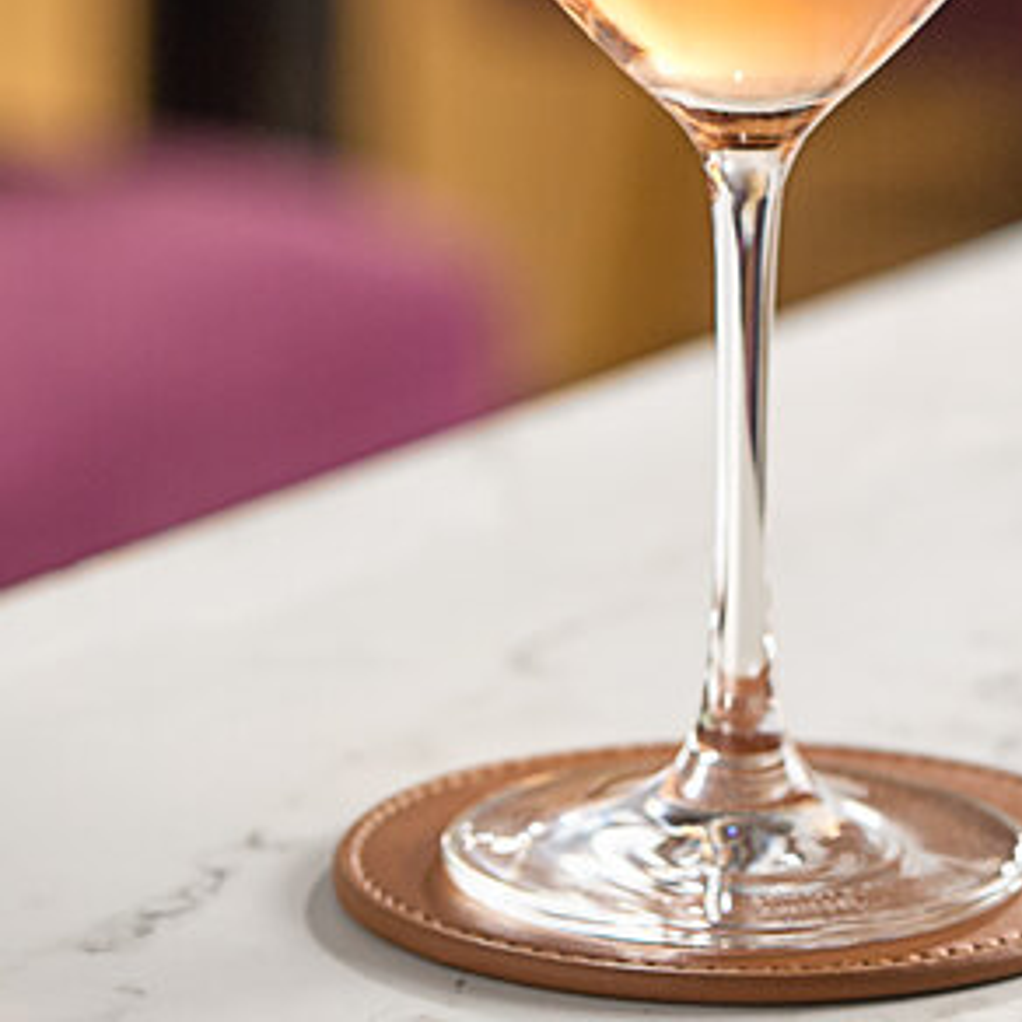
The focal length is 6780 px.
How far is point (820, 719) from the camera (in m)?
0.912
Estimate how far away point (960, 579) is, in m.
0.966
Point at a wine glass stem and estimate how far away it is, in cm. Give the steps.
Position in the image: (740, 502)
Edges: (740, 803), (747, 152)
Apparent size = √((747 - 740)² + (803 - 152)²) = 651 px
Real size ≈ 8.0 cm
Distance = focal length × real size / apparent size = 6780 × 8.0 / 651 = 83.3 cm
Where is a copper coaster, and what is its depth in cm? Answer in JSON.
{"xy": [925, 964], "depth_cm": 81.6}
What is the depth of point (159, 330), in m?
1.727
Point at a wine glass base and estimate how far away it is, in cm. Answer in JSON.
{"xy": [736, 862], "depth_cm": 83.9}
